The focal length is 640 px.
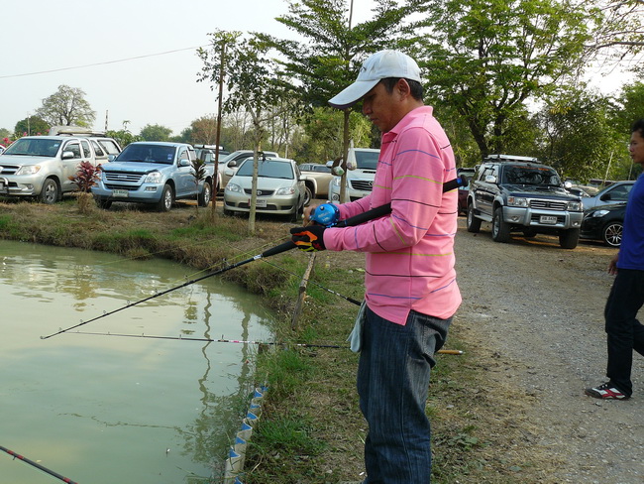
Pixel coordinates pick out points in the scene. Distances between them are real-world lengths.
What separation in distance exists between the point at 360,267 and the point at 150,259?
3.96 m

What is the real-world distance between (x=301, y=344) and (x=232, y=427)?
116cm

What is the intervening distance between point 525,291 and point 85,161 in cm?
1308

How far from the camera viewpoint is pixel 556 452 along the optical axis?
3861 millimetres

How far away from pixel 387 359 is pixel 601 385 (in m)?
3.09

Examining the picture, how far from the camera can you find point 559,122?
25641mm

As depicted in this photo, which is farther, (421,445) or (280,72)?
(280,72)

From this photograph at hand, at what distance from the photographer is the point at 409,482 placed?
244cm

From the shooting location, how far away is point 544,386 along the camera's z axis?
5047 millimetres

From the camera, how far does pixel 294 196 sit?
15.3 meters

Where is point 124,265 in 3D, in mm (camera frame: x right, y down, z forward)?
(-3404, 401, 11086)

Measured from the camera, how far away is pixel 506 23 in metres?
24.7

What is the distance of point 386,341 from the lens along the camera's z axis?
2475 millimetres

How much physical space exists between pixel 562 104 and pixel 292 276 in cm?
1285

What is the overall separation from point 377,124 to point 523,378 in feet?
10.9

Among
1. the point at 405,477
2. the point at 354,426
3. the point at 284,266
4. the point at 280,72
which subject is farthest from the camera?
the point at 280,72

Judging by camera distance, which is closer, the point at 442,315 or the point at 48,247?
the point at 442,315

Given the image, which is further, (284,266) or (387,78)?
(284,266)

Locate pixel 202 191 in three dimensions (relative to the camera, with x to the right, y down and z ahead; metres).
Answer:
(-3.40, -1.43, 18.36)

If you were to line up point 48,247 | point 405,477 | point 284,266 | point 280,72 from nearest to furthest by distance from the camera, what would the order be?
1. point 405,477
2. point 284,266
3. point 48,247
4. point 280,72

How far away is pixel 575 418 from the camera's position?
4.42 m

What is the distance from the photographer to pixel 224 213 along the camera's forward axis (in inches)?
618

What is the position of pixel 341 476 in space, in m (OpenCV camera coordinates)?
(0.11, 1.29, 3.55)
